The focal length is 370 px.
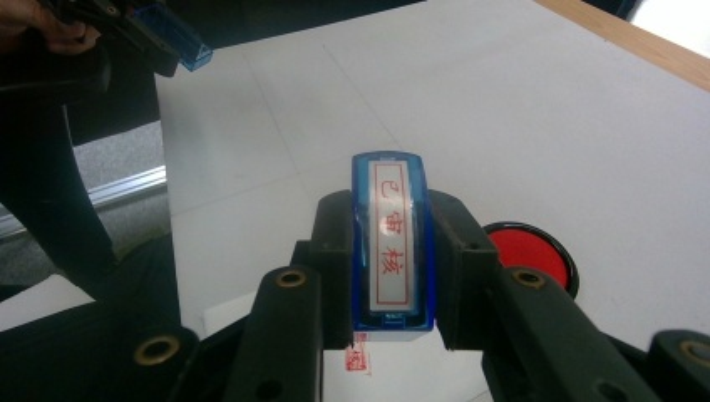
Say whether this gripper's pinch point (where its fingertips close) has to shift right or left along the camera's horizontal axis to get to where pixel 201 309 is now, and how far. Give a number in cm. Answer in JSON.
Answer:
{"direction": "left", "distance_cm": 10.8}

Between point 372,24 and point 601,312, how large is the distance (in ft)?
1.339

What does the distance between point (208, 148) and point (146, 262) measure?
146 millimetres

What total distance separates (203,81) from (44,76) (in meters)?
0.156

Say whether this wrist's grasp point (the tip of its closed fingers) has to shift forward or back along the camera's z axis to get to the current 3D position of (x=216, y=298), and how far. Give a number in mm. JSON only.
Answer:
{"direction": "forward", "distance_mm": 128}

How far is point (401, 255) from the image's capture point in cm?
8.0

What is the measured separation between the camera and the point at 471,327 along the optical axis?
7.3 centimetres

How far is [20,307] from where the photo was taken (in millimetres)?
251

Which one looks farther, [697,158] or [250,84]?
[250,84]

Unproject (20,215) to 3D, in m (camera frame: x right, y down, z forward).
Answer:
(-0.344, 0.015, 0.372)

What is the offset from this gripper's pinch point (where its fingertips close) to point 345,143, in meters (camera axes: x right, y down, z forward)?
(-0.017, -0.058, 0.218)

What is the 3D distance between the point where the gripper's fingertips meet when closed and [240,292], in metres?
0.165

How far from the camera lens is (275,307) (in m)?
0.059

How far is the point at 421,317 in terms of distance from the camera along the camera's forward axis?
0.261 ft

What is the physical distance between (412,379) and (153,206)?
4.083 ft

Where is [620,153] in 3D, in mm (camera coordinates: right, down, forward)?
(224, -40, 304)

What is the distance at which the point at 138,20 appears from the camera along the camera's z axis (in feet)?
0.783

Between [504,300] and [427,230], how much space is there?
0.080 feet

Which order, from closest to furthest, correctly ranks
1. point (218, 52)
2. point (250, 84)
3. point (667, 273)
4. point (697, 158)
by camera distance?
point (667, 273), point (697, 158), point (250, 84), point (218, 52)

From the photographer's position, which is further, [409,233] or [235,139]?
[235,139]

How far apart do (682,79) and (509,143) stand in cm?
21.2

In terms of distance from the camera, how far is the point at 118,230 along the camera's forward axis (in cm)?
117.9

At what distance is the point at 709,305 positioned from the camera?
218 millimetres

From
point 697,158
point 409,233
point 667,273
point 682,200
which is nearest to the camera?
point 409,233

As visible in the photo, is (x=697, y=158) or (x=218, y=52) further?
(x=218, y=52)

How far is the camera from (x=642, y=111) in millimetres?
336

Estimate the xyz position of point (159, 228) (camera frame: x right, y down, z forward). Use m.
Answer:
(-0.622, 0.091, 1.161)
